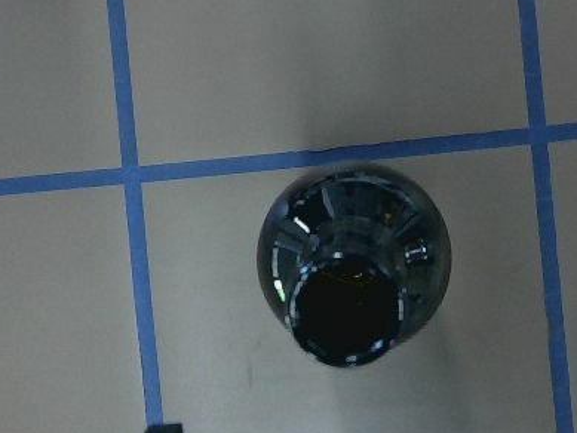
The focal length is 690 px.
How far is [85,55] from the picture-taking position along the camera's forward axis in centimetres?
41.3

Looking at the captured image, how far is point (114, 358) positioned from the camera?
42.1 centimetres

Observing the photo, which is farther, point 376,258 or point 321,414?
point 321,414

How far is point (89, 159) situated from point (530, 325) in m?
0.28

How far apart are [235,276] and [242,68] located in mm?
123

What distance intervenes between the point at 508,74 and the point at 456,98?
0.109ft

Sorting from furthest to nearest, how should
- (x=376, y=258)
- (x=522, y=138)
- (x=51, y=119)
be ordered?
(x=51, y=119)
(x=522, y=138)
(x=376, y=258)

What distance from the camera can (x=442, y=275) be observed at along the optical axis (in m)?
0.25

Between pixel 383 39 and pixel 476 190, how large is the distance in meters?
0.10

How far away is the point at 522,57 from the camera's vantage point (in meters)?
0.39

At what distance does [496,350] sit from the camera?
0.40 meters

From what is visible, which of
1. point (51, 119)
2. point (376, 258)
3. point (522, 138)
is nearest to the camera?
point (376, 258)

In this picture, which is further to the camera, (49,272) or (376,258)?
(49,272)

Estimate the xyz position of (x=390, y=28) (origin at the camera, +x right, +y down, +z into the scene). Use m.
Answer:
(0.060, -0.110, 0.395)

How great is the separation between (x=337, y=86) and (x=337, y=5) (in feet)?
0.16

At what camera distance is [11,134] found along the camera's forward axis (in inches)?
16.53

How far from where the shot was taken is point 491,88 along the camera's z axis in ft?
1.28

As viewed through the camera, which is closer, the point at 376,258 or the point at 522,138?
the point at 376,258

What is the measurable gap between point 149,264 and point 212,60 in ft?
0.42

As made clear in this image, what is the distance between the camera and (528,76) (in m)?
0.39

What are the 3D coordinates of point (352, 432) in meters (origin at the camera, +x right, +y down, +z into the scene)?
(0.038, 0.128, 0.409)

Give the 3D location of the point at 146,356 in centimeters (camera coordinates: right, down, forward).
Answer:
(-8.4, 8.3, 41.9)

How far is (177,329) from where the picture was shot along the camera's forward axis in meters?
0.42
